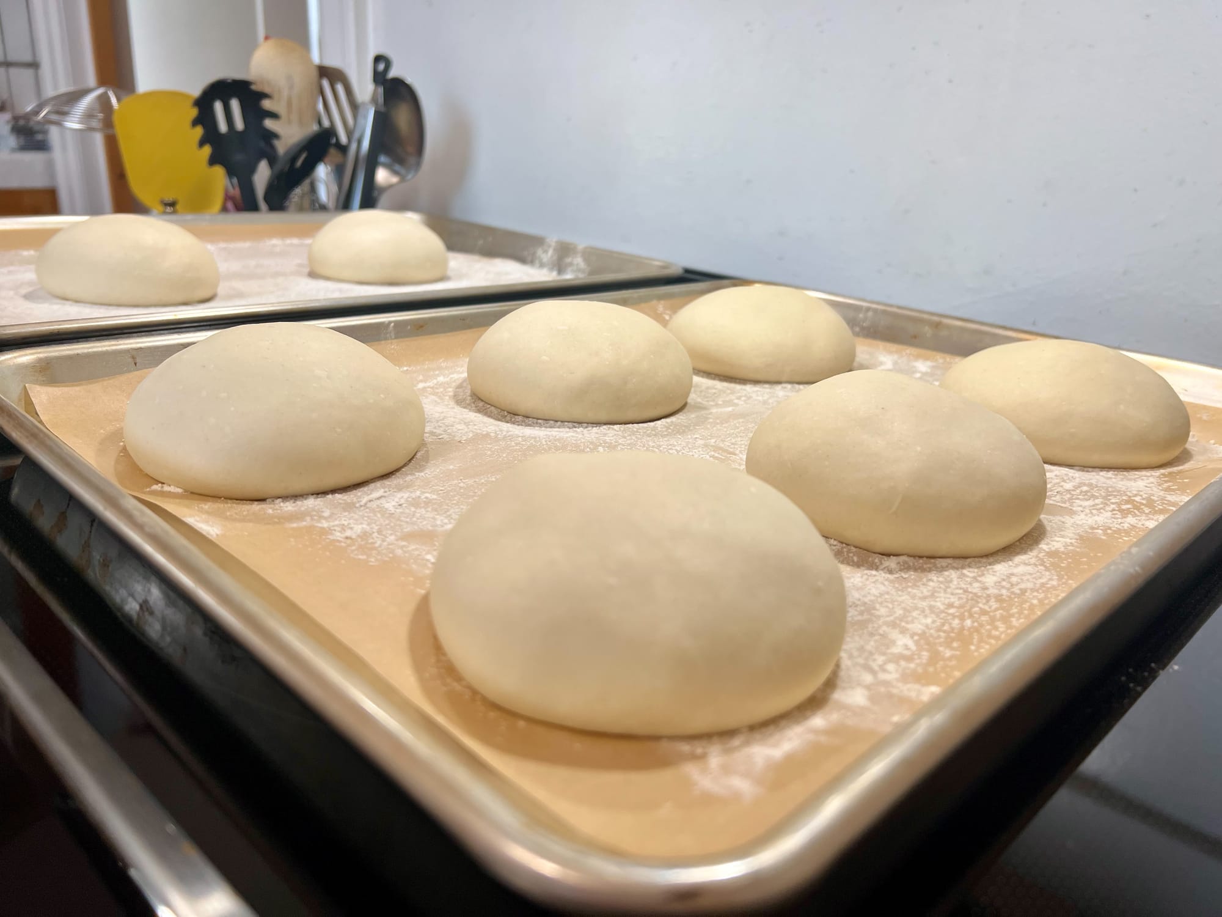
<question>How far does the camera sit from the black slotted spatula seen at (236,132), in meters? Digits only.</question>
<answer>0.877</answer>
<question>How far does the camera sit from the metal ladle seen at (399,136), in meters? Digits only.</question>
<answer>0.951</answer>
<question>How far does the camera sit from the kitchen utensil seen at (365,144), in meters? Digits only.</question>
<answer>0.893</answer>
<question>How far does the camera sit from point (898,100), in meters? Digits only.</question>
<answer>0.702</answer>
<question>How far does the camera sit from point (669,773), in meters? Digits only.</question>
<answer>0.390</answer>
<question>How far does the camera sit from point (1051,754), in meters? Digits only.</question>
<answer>0.421</answer>
